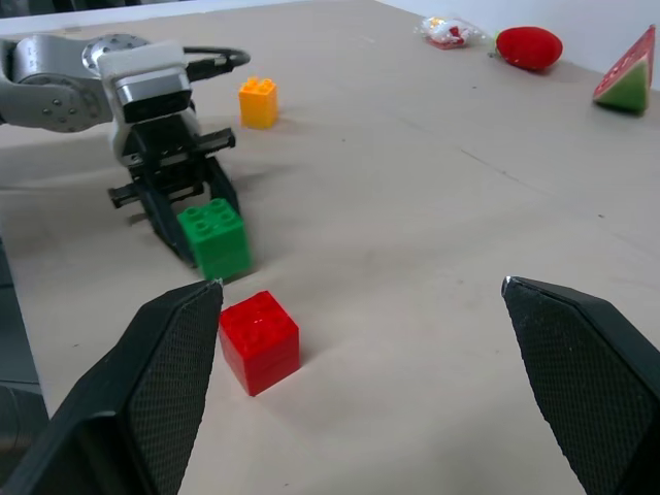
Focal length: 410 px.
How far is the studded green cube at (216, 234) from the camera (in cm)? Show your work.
Actual size ≈ 4.7 cm
Opposite edges: (204, 205), (233, 274)
Size in pixels = √((233 - 204)² + (274 - 205)²) = 75 px
Distance = focal length × actual size / size in pixels = 410 × 4.7 / 75 = 25.7 cm
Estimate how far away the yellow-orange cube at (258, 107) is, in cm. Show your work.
Actual size ≈ 4.8 cm
Opposite edges: (258, 79), (258, 128)
Size in pixels = 128 - 79 = 49 px
Distance = focal length × actual size / size in pixels = 410 × 4.8 / 49 = 40.2 cm
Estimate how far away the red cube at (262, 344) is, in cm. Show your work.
Actual size ≈ 4.4 cm
Opposite edges: (237, 304), (283, 378)
Size in pixels = √((283 - 237)² + (378 - 304)²) = 87 px
Distance = focal length × actual size / size in pixels = 410 × 4.4 / 87 = 20.7 cm
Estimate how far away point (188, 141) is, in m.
0.277
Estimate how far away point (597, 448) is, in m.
0.068
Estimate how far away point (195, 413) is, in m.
0.079
